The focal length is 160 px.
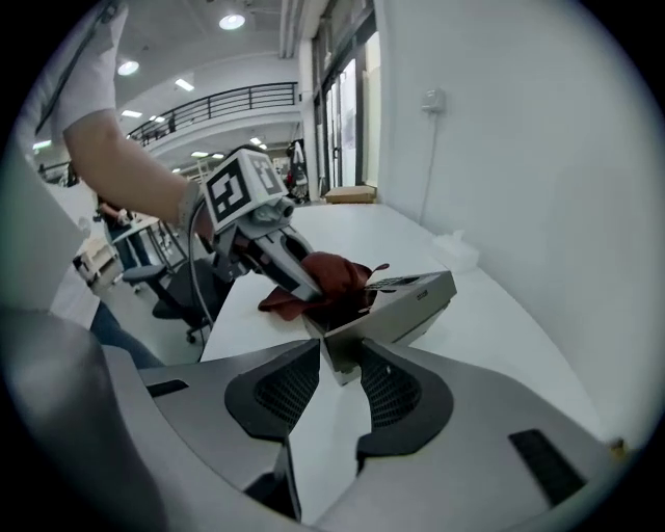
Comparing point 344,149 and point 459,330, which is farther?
point 344,149

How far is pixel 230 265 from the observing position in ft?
0.599

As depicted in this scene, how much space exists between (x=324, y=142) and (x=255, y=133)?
307.8 centimetres

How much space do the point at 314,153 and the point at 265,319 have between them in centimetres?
433.3

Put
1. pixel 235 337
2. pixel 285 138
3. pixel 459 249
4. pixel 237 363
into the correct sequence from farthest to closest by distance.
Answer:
1. pixel 285 138
2. pixel 459 249
3. pixel 235 337
4. pixel 237 363

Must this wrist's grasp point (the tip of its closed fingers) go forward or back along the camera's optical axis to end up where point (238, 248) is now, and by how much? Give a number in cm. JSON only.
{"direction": "forward", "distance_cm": 5.7}

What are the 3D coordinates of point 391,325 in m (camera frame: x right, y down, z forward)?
(0.042, 0.051, 0.119)

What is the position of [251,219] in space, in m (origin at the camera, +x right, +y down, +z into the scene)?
(-0.096, -0.048, 0.155)

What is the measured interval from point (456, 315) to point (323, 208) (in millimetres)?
736

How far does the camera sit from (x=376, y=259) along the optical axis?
384 millimetres

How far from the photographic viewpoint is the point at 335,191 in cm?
94.0

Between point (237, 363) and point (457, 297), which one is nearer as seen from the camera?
point (237, 363)

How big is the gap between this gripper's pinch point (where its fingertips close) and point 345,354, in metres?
0.019

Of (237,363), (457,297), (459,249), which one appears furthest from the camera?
(459,249)

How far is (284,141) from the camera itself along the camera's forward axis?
4053mm

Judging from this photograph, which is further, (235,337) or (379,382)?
(235,337)

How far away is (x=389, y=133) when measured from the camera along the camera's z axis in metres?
0.650

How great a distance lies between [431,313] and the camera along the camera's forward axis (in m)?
0.132

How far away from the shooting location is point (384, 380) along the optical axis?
80 millimetres

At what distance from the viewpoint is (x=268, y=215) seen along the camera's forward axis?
0.167 metres

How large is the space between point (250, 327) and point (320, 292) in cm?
12.4

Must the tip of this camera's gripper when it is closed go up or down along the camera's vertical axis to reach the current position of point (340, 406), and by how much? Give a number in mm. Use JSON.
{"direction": "down", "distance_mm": 99}

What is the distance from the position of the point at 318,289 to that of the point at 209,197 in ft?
0.538

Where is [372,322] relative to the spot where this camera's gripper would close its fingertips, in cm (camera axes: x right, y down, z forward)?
(3.2, -0.7, 0.9)

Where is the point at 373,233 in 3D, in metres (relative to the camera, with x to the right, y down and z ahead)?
(0.113, -0.101, 0.515)

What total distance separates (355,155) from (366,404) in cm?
198.5

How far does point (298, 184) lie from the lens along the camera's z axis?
12.082 ft
